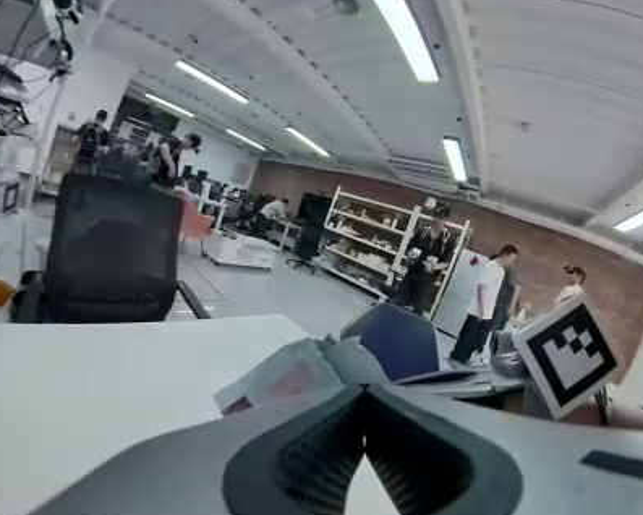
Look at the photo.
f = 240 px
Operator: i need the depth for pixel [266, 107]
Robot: 4.473 meters
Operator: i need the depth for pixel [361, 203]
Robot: 5.005 meters
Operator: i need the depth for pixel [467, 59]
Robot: 1.428 meters
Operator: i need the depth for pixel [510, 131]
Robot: 2.182 meters
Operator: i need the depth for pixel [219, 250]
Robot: 3.434 meters
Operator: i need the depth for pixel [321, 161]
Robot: 5.309 meters
